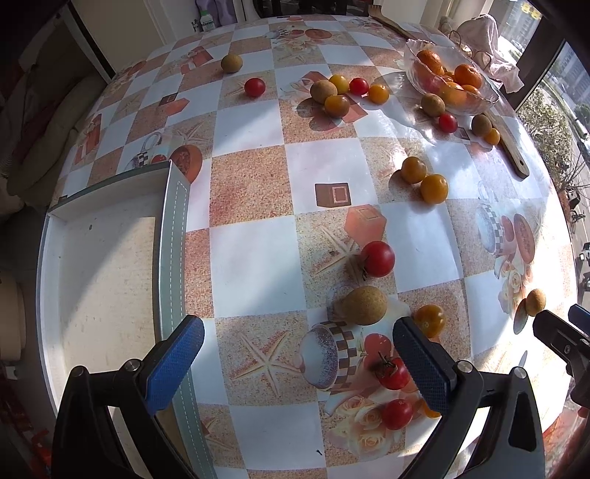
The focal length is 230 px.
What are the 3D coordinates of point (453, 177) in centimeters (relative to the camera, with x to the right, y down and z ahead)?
(14.2, -6.7, 16.3)

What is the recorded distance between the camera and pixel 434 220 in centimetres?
15.4

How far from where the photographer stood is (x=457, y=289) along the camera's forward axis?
14.1 cm

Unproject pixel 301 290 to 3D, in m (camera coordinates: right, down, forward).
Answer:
(0.003, 0.025, 0.148)

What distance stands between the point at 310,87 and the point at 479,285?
0.755 ft

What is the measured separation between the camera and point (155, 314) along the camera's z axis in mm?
144

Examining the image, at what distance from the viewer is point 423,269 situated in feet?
0.481

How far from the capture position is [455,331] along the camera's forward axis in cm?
13.4

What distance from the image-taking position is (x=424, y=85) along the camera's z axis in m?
0.172

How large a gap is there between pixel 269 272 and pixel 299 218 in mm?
43

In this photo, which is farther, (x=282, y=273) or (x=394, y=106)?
(x=394, y=106)

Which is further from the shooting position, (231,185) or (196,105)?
(196,105)

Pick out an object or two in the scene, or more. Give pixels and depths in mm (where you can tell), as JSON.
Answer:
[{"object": "red tomato", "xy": [377, 259], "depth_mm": 132}, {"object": "brown round fruit", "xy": [362, 304], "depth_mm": 124}, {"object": "white tray", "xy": [99, 279]}, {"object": "orange tomato", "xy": [430, 319], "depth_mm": 122}]

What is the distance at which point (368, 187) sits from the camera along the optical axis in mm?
163

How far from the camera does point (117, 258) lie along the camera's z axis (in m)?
0.156

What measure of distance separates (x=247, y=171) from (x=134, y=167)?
0.446 ft

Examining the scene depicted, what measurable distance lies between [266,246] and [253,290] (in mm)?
31

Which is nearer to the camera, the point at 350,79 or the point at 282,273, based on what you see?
the point at 282,273
